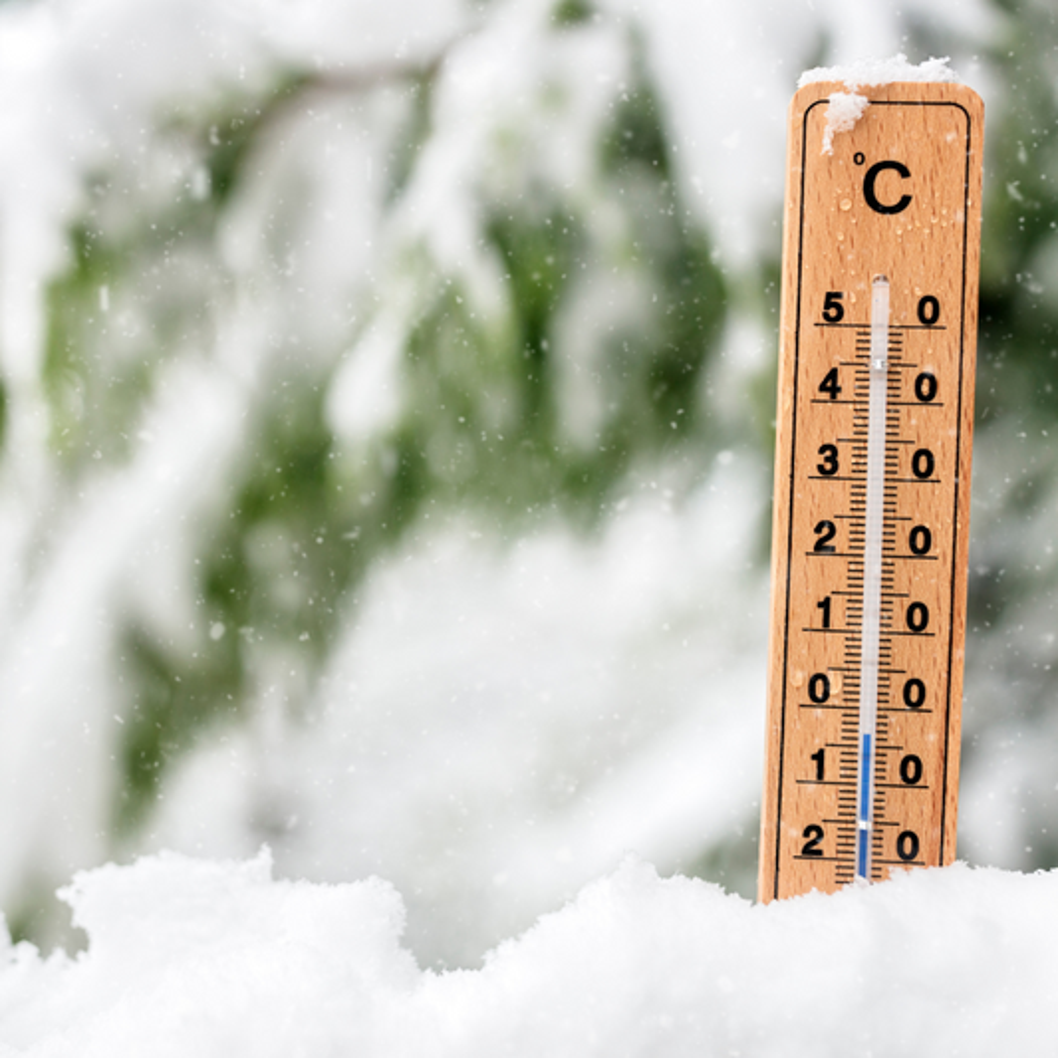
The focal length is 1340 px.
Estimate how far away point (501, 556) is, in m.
0.319
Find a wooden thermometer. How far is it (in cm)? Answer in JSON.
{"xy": [874, 489], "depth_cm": 27.9}
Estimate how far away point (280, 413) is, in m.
0.320
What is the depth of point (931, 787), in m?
0.282
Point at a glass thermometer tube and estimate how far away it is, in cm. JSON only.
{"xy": [874, 574], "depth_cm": 28.1}
